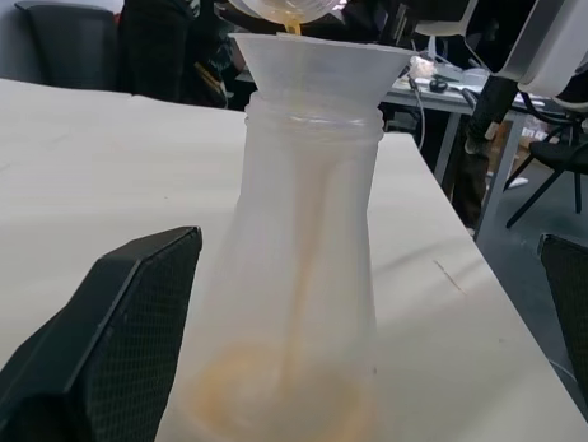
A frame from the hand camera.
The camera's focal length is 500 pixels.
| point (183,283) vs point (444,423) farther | Point (444,423). |
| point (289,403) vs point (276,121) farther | Point (289,403). |
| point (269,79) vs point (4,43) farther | Point (4,43). |
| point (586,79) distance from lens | 11.5 inches. |
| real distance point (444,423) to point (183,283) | 6.2 inches. |
